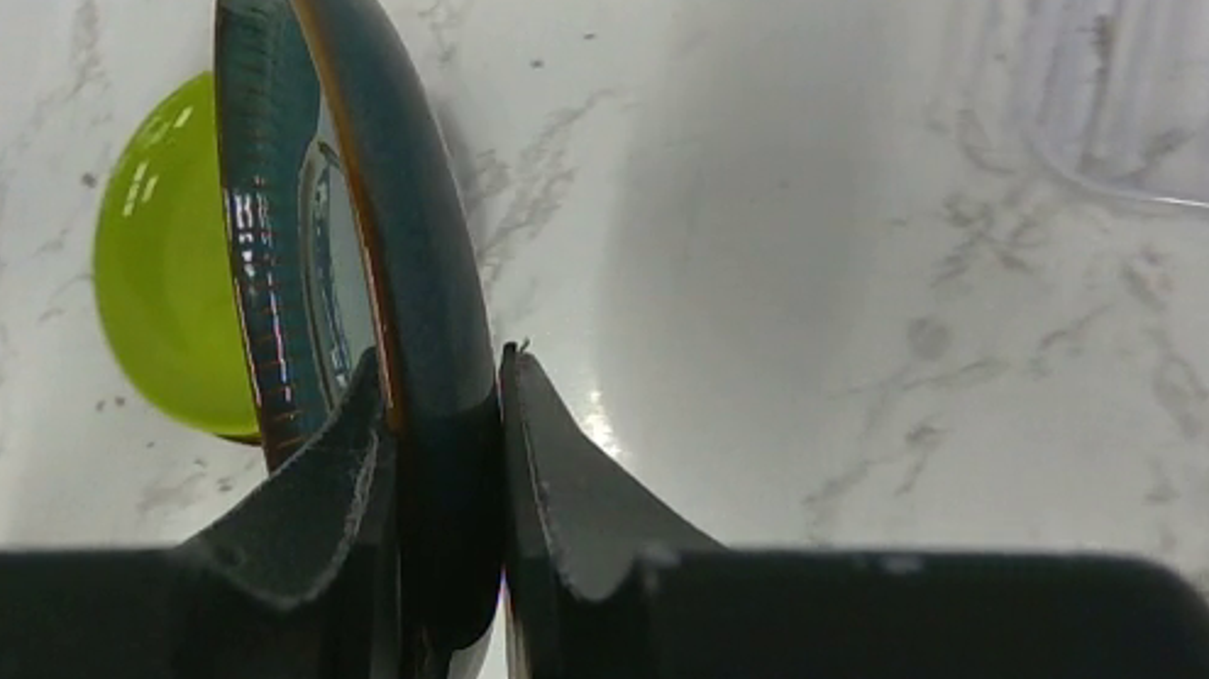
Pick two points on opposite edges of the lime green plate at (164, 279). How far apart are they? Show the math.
Physical size ≈ 12.9 cm
Edges: (146, 120), (183, 421)
Size in the image = sqrt((183 - 146)^2 + (421 - 120)^2) = 303 px
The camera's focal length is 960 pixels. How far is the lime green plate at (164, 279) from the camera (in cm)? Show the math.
Distance = focal length * physical size / size in the image = 960 * 12.9 / 303 = 40.9 cm
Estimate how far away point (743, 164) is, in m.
0.331
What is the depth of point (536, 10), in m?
0.375
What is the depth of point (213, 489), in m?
0.405
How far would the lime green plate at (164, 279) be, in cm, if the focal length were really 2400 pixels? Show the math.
Distance = focal length * physical size / size in the image = 2400 * 12.9 / 303 = 102.2 cm
